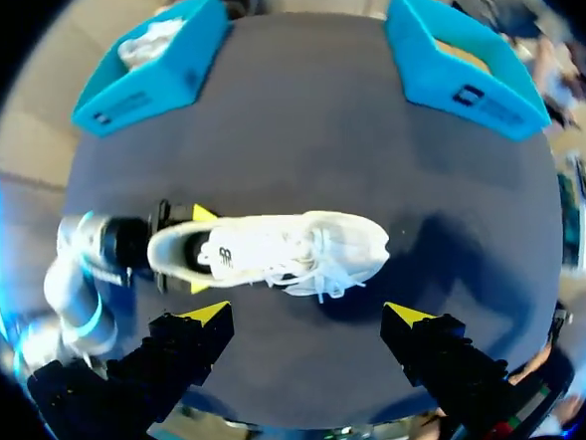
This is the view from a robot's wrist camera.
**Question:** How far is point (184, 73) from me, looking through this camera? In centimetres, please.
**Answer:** ~27.9 centimetres

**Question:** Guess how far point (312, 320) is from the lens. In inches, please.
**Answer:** ~11.1 inches

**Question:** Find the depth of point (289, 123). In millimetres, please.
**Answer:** ~315 millimetres

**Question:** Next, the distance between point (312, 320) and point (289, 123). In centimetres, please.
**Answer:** ~30.7 centimetres

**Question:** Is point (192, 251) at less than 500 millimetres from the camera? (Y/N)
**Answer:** Y

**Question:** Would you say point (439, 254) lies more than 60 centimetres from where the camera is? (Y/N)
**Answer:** N

